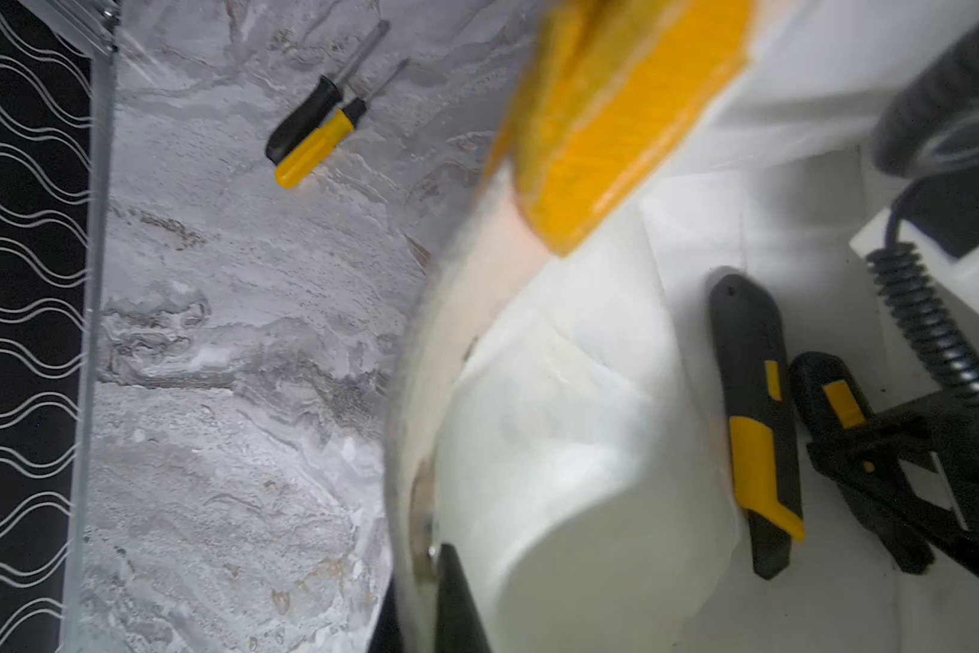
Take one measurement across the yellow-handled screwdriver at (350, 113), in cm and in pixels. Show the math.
Physical size ≈ 14.3 cm
Opposite edges: (278, 183), (407, 59)
Apparent size = √((407 − 278)² + (183 − 59)²) = 179 px
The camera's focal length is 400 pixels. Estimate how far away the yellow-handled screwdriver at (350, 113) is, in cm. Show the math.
Distance from the camera = focal length × physical size / apparent size = 400 × 14.3 / 179 = 32.0 cm
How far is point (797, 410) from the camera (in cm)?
23.1
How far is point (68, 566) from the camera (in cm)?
34.0
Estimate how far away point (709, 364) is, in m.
0.25
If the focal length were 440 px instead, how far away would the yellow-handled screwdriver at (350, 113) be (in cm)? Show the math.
Distance from the camera = focal length × physical size / apparent size = 440 × 14.3 / 179 = 35.2 cm
